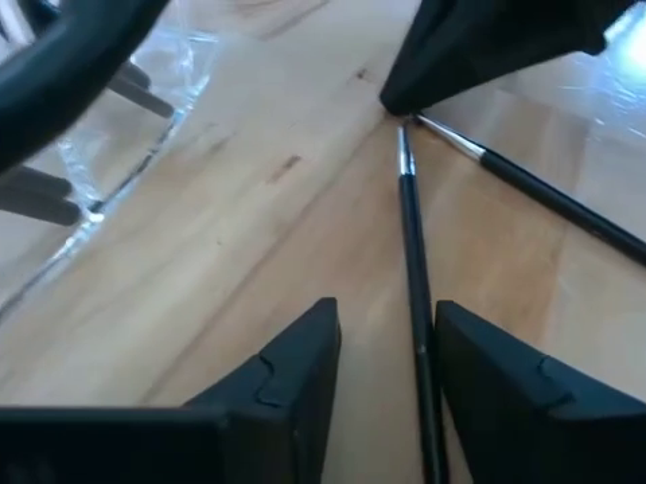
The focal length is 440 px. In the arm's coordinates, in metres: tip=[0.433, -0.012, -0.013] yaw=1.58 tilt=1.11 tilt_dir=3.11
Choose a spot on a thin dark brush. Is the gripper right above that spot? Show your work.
Thin dark brush: pixel (412, 256)
Spot straight below the gripper: (385, 337)
Offset right in the image ≈ 0.009 m
Offset up in the image ≈ 0.026 m
Image right, in the arm's axes = (cos(yaw), sin(yaw)) = (cos(1.58), sin(1.58)) = (-0.009, 1.000)
Image up, in the arm's axes = (-sin(yaw), cos(yaw)) = (-1.000, -0.009)
Move = offset right × image right + offset up × image up = 0.009 × (-0.009, 1.000) + 0.026 × (-1.000, -0.009) = (-0.026, 0.009) m
New position = tip + move = (0.433, -0.012) + (-0.026, 0.009) = (0.407, -0.003) m
Length of the move = √((-0.026)² + 0.009²) = 0.028 m
Lined up (within 0.02 m)? 0.028 ≥ 0.02, so no
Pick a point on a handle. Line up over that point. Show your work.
Handle: pixel (588, 229)
Spot straight below the gripper: (385, 337)
Offset right in the image ≈ 0.069 m
Offset up in the image ≈ 0.040 m
Image right, in the arm's axes = (cos(yaw), sin(yaw)) = (cos(1.58), sin(1.58)) = (-0.009, 1.000)
Image up, in the arm's axes = (-sin(yaw), cos(yaw)) = (-1.000, -0.009)
Move = offset right × image right + offset up × image up = 0.069 × (-0.009, 1.000) + 0.040 × (-1.000, -0.009) = (-0.041, 0.069) m
New position = tip + move = (0.433, -0.012) + (-0.041, 0.069) = (0.392, 0.057) m
Length of the move = √((-0.041)² + 0.069²) = 0.080 m
Lined up before the move (within 0.02 m)? 0.080 ≥ 0.02, so no
